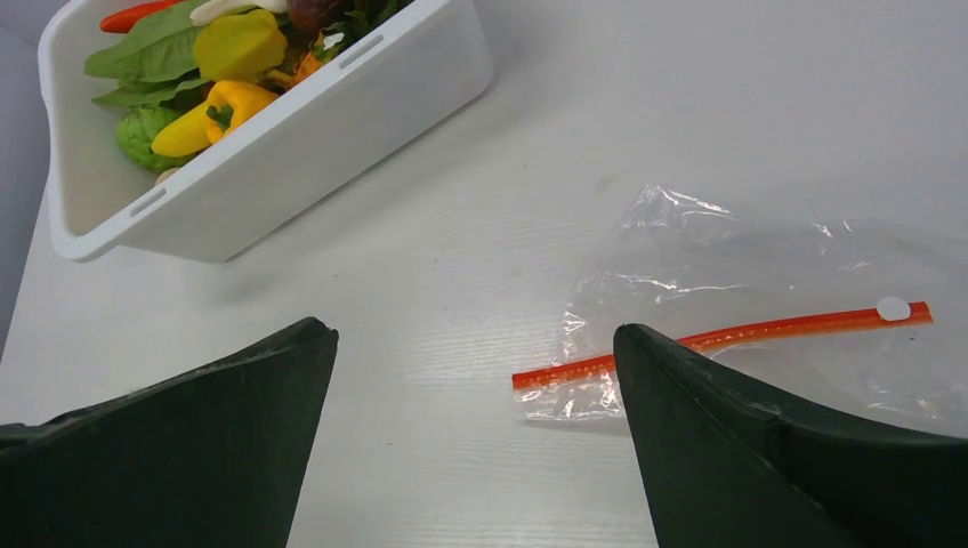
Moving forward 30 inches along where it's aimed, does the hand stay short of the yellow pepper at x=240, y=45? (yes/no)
No
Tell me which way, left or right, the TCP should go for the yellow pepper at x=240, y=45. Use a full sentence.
In the photo, the yellow pepper at x=240, y=45 is found to the left of the gripper.
